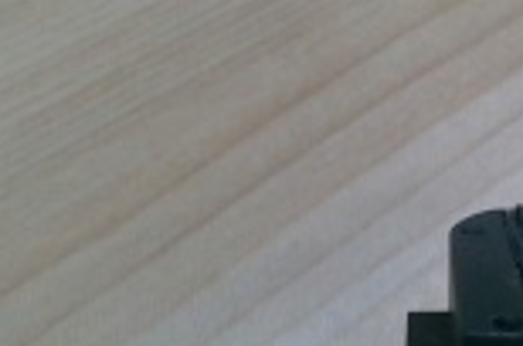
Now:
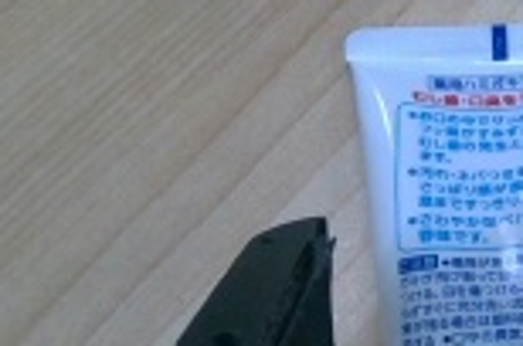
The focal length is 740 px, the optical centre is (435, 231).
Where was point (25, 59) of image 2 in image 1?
out of view
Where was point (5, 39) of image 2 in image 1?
out of view
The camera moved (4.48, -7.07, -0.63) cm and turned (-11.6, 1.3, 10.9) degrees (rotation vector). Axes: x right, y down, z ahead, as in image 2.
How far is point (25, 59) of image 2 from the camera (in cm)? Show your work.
Match in image 1: out of view, so can't triangulate
Depth by eye ≈ 15.9 cm
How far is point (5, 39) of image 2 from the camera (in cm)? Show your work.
Match in image 1: out of view, so can't triangulate
Depth by eye ≈ 15.9 cm
